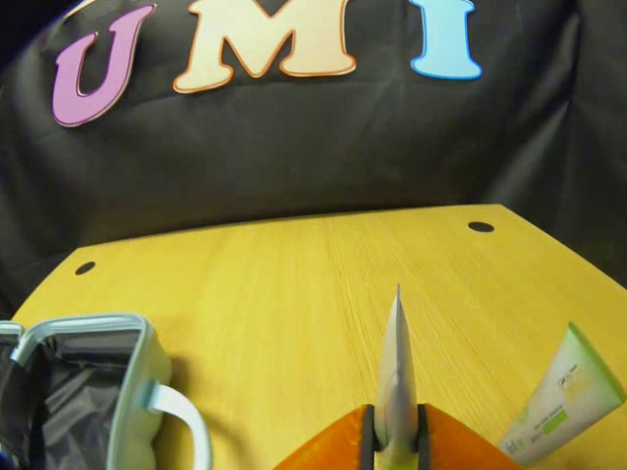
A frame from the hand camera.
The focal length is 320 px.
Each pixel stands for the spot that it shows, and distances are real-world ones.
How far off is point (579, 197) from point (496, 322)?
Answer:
approximately 53.2 centimetres
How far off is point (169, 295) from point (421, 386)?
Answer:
approximately 37.7 centimetres
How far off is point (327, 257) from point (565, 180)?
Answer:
approximately 61.6 centimetres
